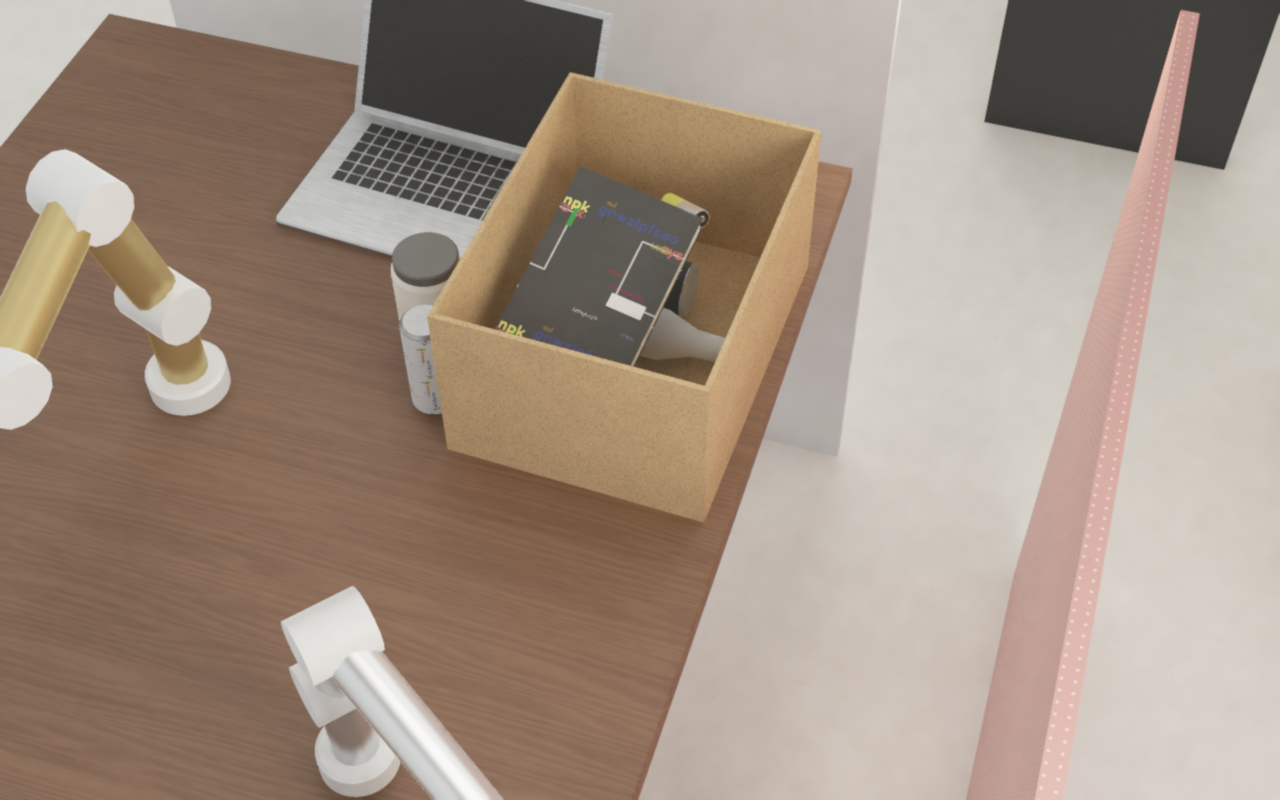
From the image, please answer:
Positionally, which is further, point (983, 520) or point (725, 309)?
point (983, 520)

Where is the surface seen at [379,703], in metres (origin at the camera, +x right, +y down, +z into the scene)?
(-0.214, 0.250, 1.391)

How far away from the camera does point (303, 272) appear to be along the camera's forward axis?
2053 millimetres

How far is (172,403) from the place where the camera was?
1893mm

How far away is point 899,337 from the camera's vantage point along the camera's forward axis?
3.04 meters

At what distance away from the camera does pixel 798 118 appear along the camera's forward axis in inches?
91.94

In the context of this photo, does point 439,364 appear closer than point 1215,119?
Yes

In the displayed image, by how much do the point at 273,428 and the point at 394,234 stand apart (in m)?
0.31

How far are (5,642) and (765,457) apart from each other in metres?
1.44

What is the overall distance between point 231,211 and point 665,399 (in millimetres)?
736

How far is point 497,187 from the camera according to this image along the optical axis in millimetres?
2125

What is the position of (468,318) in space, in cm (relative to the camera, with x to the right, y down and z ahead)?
(-18.4, -8.7, 181.5)

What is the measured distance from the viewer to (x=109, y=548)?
1799 mm

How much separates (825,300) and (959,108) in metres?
1.02

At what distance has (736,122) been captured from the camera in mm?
1908

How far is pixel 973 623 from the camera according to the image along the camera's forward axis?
2.66 m

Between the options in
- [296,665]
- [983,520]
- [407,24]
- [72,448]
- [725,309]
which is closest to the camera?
[296,665]
